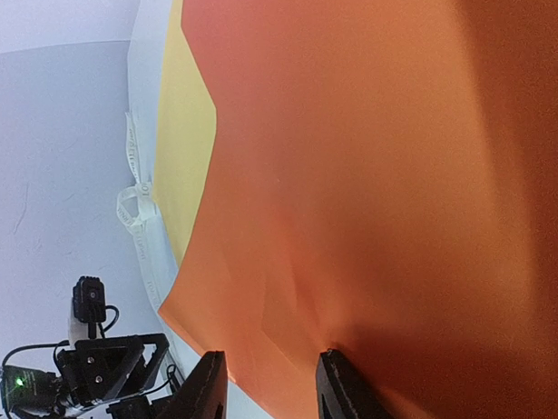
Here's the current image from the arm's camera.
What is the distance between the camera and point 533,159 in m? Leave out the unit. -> 0.045
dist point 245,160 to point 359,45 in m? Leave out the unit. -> 0.083
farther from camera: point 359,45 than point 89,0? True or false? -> false
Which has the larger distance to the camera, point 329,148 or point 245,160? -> point 245,160
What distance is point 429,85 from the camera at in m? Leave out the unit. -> 0.062
